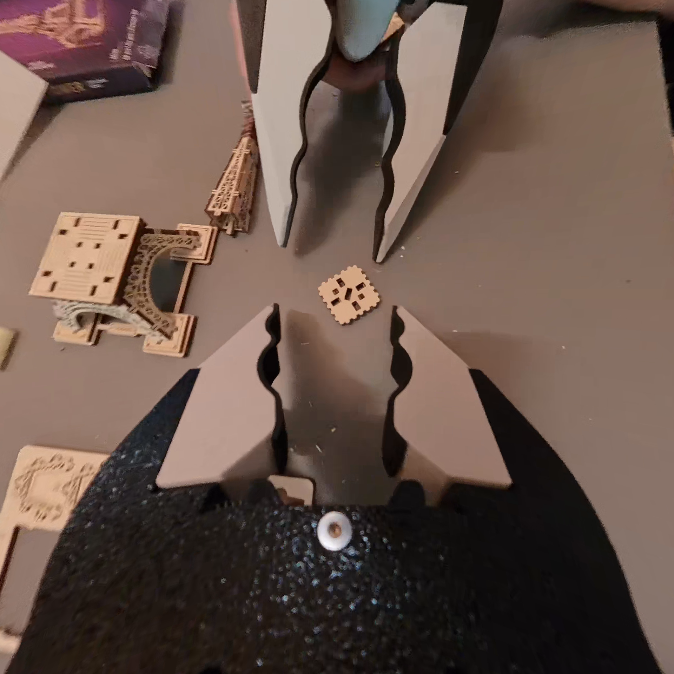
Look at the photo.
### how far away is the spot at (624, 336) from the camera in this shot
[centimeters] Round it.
15 centimeters

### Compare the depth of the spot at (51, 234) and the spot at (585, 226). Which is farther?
the spot at (51, 234)

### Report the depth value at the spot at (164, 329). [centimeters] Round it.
16 centimeters

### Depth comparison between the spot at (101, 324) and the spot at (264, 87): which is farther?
the spot at (101, 324)

